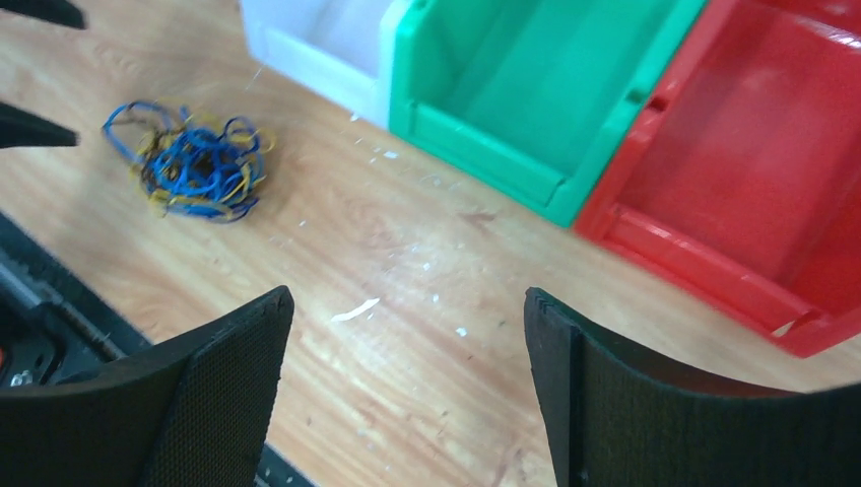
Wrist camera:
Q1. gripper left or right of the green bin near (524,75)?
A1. left

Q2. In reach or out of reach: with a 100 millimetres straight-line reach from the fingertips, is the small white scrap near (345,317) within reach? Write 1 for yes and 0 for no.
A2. 0

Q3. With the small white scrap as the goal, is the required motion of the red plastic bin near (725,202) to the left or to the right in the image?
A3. left

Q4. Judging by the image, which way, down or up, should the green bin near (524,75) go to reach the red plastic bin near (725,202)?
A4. down

